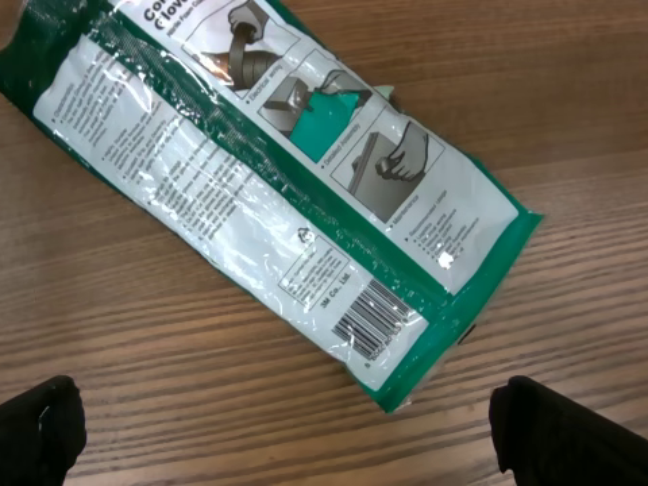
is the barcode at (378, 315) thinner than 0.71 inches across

No

